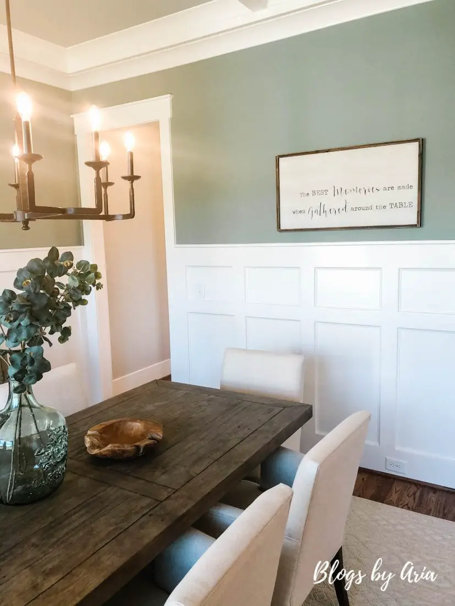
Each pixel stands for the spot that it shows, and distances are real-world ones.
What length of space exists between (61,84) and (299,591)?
3.60 meters

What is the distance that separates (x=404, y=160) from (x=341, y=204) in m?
0.40

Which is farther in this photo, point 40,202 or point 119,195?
point 119,195

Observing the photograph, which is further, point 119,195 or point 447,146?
point 119,195

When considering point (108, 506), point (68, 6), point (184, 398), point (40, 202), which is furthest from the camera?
point (40, 202)

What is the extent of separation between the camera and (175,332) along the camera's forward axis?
348 cm

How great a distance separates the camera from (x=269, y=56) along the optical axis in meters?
2.86

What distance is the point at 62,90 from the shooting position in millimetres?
3615

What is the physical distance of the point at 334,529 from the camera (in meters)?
1.52

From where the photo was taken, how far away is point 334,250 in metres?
2.79

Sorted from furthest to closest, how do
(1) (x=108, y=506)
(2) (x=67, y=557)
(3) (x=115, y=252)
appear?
(3) (x=115, y=252) > (1) (x=108, y=506) > (2) (x=67, y=557)

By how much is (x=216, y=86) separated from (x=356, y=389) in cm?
207

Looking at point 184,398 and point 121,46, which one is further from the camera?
point 121,46

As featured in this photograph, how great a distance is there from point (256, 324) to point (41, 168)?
194cm

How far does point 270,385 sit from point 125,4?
2.35 m

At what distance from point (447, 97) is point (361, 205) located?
659 millimetres

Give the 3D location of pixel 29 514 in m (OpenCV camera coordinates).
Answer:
(-0.51, 0.55, 1.25)

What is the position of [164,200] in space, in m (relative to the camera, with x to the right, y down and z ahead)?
(-0.44, -0.71, 3.37)

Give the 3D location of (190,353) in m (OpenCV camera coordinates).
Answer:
(-0.27, 0.36, 3.44)

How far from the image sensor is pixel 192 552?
1.26 meters

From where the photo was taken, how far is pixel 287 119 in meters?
2.86

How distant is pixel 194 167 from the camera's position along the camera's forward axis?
3.23 m

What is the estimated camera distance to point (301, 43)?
9.04 feet
